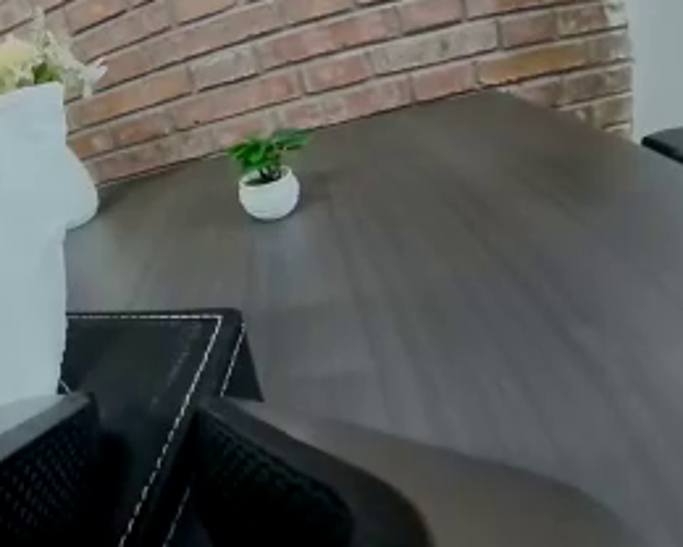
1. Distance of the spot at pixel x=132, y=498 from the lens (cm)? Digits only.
9.6
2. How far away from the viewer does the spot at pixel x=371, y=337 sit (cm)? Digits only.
27.1
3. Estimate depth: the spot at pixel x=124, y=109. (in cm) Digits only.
59.5
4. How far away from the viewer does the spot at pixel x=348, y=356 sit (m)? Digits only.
0.261
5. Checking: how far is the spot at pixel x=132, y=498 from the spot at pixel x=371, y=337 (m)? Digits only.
0.191
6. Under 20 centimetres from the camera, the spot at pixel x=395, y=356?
No
